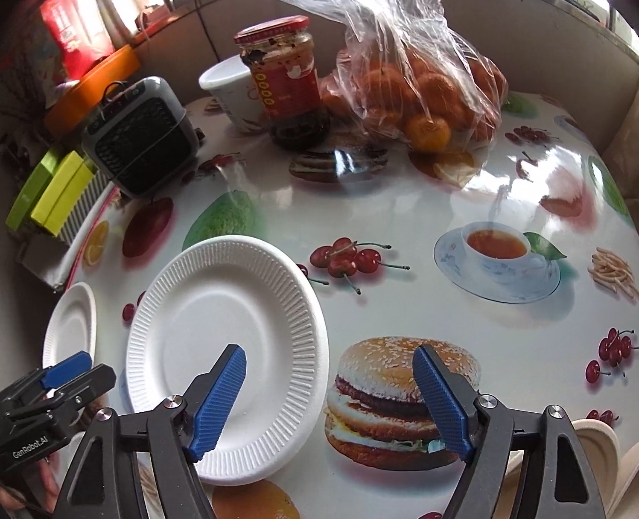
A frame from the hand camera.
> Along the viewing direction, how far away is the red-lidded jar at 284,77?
18.4 cm
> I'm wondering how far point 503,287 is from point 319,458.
16.4 cm
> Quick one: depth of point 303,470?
12.0 cm
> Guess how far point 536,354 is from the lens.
12.1 cm
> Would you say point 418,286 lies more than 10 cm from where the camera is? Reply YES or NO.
YES
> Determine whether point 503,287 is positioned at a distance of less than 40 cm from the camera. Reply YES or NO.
YES
